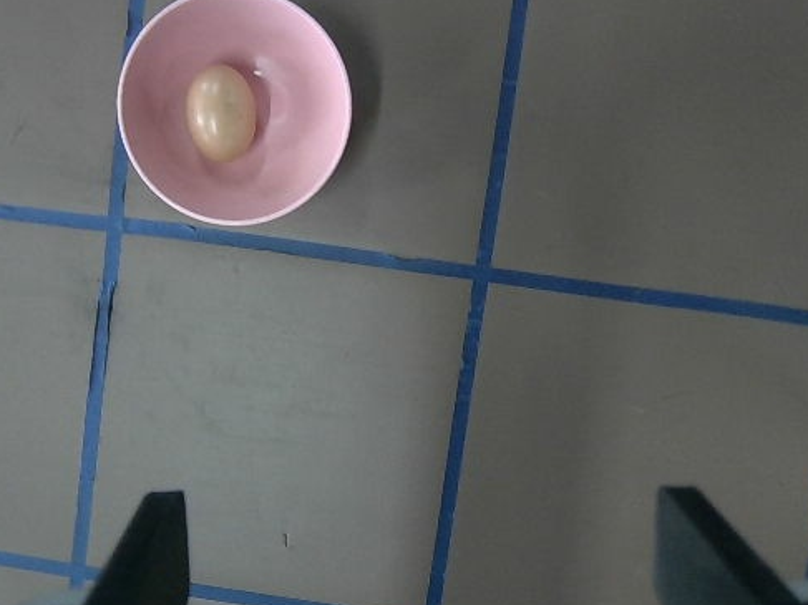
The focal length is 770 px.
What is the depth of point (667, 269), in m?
0.487
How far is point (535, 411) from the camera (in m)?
0.498
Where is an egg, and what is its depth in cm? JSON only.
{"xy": [221, 103], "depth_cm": 45.9}
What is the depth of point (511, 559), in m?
0.506
